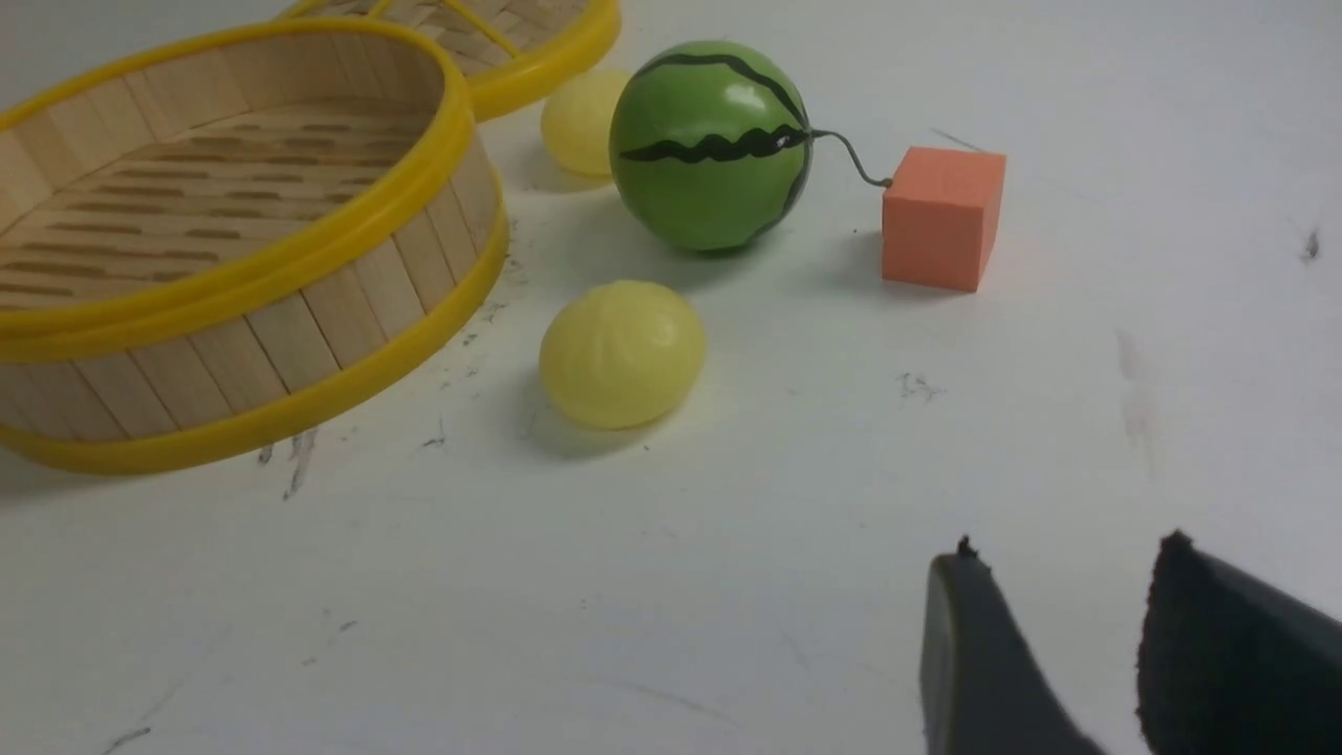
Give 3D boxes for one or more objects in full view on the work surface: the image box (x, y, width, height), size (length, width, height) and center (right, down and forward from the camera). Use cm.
- yellow ball: [539, 281, 168, 149], [5.1, 3.4, 3.8], [-1.4, -0.2, 30.6] cm

